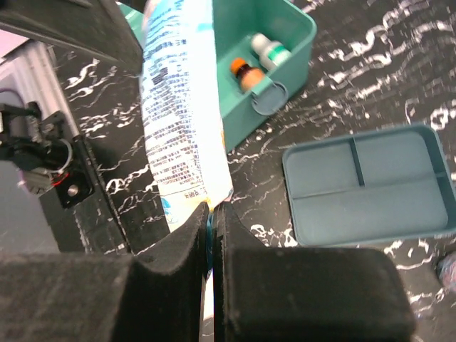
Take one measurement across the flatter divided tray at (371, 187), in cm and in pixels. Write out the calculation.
Actual size ≈ 15.6 cm
Edges: (361, 133), (379, 240)
Size in the image = sqrt((379 - 361)^2 + (240 - 133)^2) = 109 px
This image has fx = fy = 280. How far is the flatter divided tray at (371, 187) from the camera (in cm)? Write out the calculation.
Depth = focal length * actual size / size in the image = 280 * 15.6 / 109 = 40.1 cm
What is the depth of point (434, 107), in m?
0.418
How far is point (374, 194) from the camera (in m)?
0.409
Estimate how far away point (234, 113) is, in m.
0.365
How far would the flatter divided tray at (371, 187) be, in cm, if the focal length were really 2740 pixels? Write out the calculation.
Depth = focal length * actual size / size in the image = 2740 * 15.6 / 109 = 392.1 cm
